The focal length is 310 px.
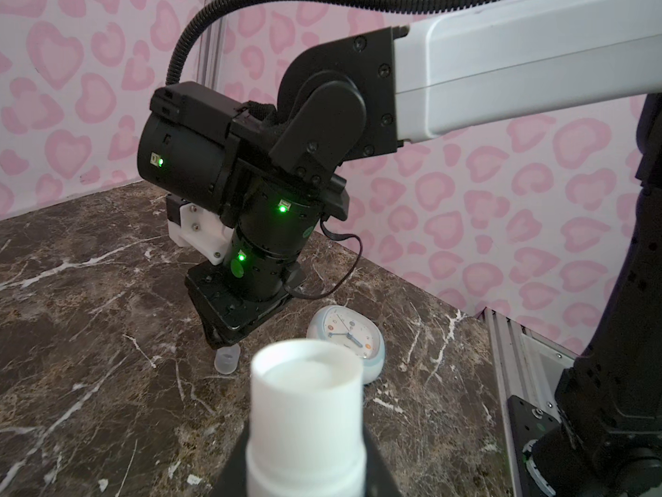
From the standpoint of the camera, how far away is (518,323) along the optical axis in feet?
2.211

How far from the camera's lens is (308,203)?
20.9cm

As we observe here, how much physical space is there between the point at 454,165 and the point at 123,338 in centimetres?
58.5

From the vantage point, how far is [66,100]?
43.6cm

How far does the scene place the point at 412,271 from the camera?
70.7 cm

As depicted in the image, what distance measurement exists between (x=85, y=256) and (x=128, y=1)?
1.233 ft

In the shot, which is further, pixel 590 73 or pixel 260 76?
pixel 260 76

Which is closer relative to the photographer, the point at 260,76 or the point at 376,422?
the point at 376,422

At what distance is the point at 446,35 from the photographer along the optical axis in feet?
0.523

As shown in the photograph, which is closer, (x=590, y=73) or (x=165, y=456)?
(x=590, y=73)

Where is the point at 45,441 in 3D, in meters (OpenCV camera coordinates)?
(-0.233, 0.148, 0.234)

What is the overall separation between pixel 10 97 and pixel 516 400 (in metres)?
0.787

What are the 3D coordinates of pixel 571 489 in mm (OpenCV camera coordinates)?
(254, 239, 355)

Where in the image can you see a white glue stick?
(306, 411)

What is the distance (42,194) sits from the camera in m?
0.453

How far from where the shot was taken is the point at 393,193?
66.0cm

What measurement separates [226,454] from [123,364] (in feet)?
0.447

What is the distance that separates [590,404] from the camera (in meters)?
0.318
